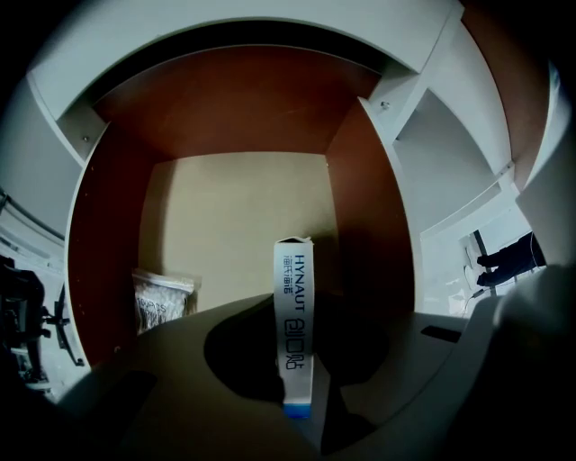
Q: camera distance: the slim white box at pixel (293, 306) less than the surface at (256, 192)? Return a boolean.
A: True
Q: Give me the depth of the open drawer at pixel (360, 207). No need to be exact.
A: 12 cm.
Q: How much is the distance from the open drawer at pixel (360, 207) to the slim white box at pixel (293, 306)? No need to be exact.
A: 11 cm.
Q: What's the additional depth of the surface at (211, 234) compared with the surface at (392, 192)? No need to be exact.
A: 7 cm.
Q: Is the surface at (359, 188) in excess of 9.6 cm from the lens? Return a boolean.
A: True
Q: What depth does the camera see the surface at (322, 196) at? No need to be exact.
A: 17 cm.
